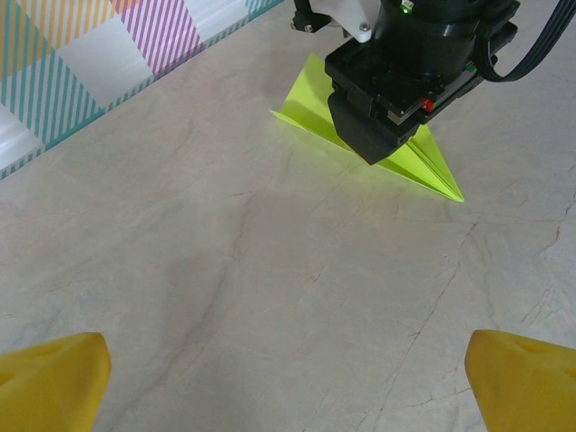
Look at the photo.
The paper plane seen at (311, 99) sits 13.8 inches from the camera.
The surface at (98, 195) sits 14.9 inches from the camera.
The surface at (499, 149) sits 12.0 inches from the camera.
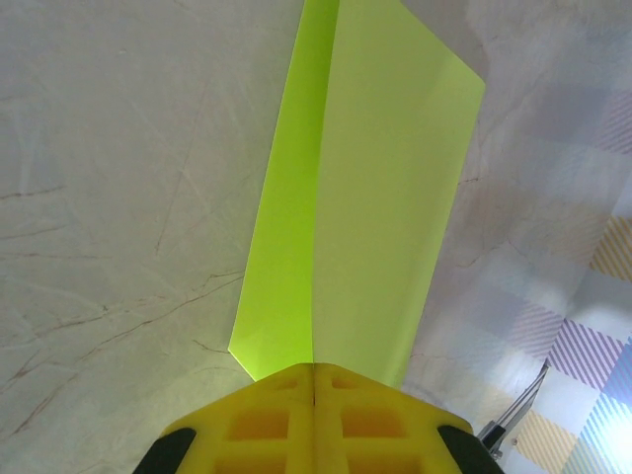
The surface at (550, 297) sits 16.4 inches from the camera.
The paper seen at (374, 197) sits 4.8 inches from the camera.
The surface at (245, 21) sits 2.9 inches from the camera.
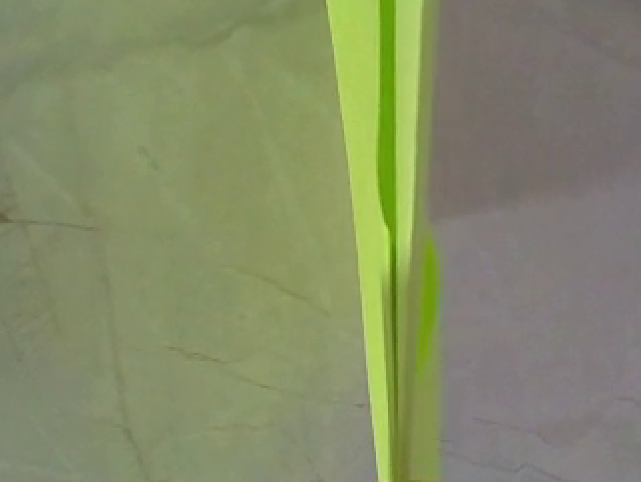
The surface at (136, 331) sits 5.2 inches from the camera.
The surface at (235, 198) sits 5.3 inches from the camera.
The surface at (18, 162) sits 4.6 inches from the camera.
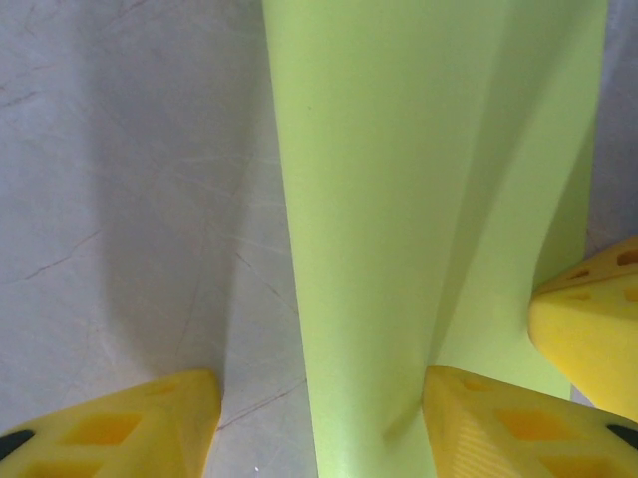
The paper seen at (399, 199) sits 3.6 inches from the camera.
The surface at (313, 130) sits 3.2 inches from the camera.
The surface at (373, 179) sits 3.5 inches from the camera.
